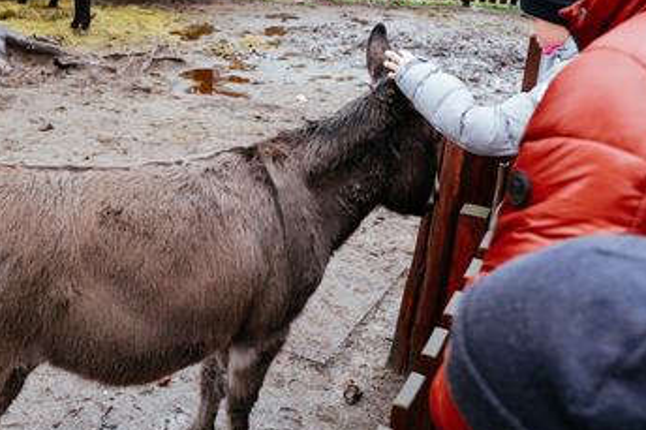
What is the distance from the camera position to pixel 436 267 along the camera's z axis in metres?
4.16

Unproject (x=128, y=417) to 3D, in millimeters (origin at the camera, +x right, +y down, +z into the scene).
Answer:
(-952, 995, 3902)

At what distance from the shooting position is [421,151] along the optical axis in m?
3.58

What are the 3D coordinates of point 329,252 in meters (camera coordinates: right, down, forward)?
(0.02, 0.16, 3.58)

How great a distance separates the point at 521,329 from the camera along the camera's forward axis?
1.10 metres

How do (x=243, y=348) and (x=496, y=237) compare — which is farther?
(x=243, y=348)

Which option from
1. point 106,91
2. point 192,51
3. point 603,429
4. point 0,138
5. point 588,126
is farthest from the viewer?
point 192,51

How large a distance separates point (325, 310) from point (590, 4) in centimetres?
357

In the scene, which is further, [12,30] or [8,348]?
[12,30]

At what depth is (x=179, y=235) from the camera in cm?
294

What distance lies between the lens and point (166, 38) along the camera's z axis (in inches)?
449

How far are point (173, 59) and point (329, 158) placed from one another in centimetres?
728

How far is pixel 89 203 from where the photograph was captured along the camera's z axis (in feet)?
9.23

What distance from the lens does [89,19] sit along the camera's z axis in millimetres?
11334

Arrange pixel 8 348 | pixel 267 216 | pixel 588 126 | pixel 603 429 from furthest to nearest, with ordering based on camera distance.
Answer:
1. pixel 267 216
2. pixel 8 348
3. pixel 588 126
4. pixel 603 429

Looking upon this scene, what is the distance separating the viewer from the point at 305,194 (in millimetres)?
3425

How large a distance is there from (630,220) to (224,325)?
2043mm

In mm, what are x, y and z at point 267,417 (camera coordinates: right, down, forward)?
(-280, 1013, 4056)

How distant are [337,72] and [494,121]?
796cm

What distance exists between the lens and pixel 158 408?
13.2 feet

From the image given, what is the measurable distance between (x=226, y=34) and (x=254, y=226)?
9432mm

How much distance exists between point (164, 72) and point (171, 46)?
1322mm
